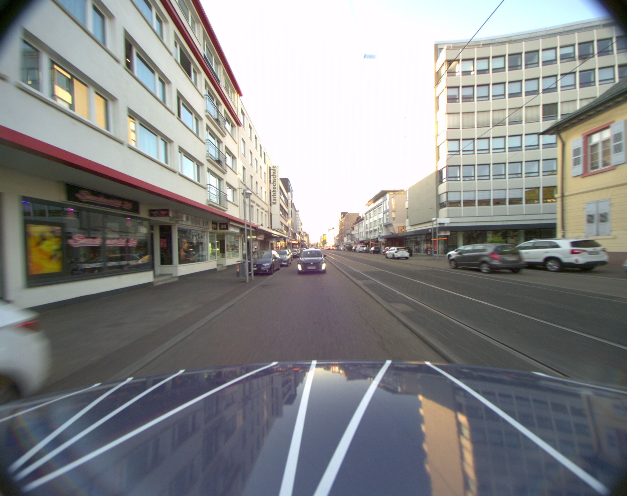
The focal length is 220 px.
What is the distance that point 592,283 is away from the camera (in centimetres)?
895

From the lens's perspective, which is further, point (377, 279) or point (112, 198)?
point (377, 279)

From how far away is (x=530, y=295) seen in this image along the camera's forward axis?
6703 mm

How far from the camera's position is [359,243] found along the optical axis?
238 feet

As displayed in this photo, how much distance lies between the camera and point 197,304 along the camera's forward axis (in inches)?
272

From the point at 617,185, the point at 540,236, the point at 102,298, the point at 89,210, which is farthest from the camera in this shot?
the point at 540,236

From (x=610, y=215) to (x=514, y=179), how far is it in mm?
17800

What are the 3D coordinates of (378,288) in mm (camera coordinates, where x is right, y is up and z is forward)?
(2382, -1408, 8270)

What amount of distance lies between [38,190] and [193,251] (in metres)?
8.45

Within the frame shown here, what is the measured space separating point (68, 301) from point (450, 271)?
16108 mm

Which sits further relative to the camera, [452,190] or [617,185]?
[452,190]

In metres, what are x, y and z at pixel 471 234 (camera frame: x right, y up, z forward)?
(23.93, 2.48, 33.52)

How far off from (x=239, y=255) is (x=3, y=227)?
14.9 m

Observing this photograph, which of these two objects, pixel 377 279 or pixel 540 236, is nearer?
pixel 377 279

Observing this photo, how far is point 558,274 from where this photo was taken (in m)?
11.2

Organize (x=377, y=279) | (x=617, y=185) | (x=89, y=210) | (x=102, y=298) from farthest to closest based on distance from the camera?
(x=617, y=185), (x=377, y=279), (x=102, y=298), (x=89, y=210)

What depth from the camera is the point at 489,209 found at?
2692 centimetres

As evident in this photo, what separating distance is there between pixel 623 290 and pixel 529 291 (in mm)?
3702

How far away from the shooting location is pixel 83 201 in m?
6.27

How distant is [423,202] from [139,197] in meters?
34.0

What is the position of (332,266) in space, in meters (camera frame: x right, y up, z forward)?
(1.50, -1.33, 18.51)

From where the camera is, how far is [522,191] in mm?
26529

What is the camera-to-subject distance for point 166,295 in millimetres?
8132
